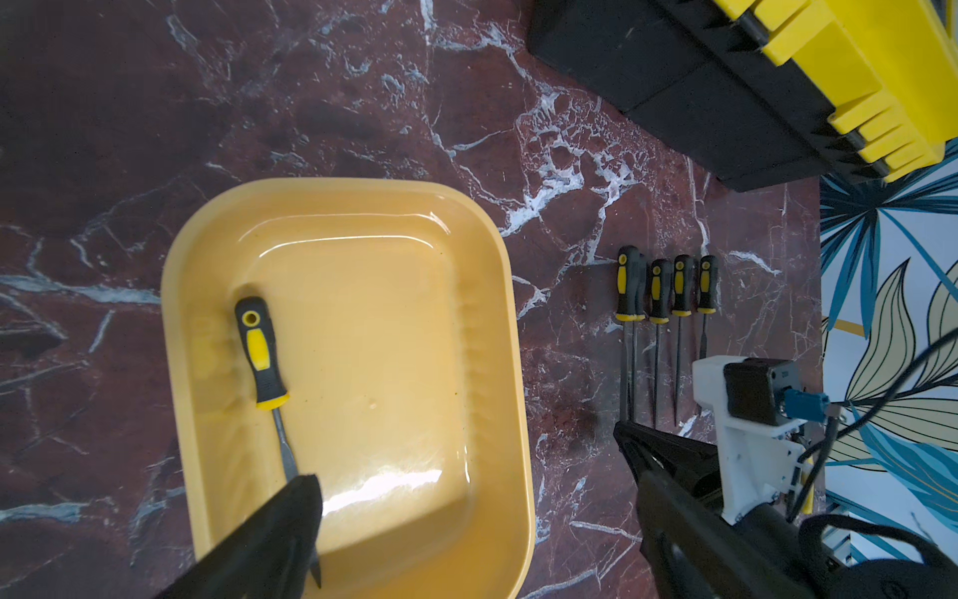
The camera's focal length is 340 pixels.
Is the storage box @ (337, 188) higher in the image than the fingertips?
yes
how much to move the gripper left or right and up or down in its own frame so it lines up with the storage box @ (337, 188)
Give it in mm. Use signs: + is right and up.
-69, 59
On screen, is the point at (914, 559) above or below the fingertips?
below
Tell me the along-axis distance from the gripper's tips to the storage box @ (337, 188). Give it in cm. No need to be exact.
11
